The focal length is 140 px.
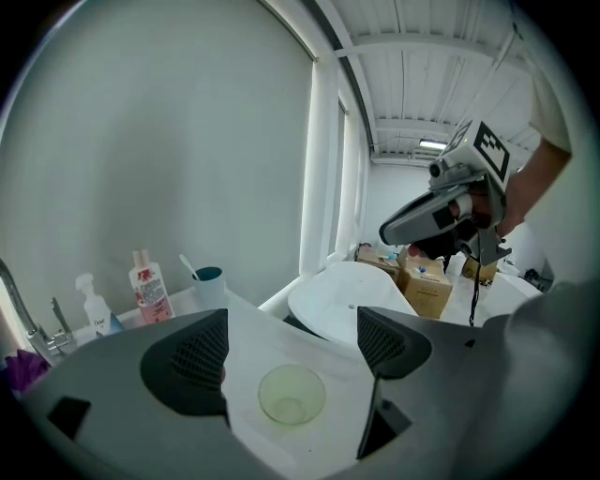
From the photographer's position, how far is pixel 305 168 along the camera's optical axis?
1019 millimetres

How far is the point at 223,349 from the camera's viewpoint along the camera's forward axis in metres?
0.07

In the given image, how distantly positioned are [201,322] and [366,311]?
88 millimetres

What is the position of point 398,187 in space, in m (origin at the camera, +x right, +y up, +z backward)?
(2.675, 1.431, -3.179)

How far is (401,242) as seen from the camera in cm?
14.0

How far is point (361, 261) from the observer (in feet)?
5.00

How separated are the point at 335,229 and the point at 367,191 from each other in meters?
1.86

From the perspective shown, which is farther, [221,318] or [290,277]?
[290,277]

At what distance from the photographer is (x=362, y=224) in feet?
9.75

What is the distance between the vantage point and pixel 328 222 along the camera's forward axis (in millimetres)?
1170

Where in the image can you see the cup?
[292,395]

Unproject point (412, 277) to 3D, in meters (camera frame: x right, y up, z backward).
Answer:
(1.247, -0.401, -1.286)

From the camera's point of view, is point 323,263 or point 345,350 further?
point 323,263

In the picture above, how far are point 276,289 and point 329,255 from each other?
106.4 centimetres

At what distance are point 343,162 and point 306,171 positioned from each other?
1.10 meters

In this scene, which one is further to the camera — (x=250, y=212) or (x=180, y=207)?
(x=250, y=212)

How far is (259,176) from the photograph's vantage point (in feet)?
2.20

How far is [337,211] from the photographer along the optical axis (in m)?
1.83
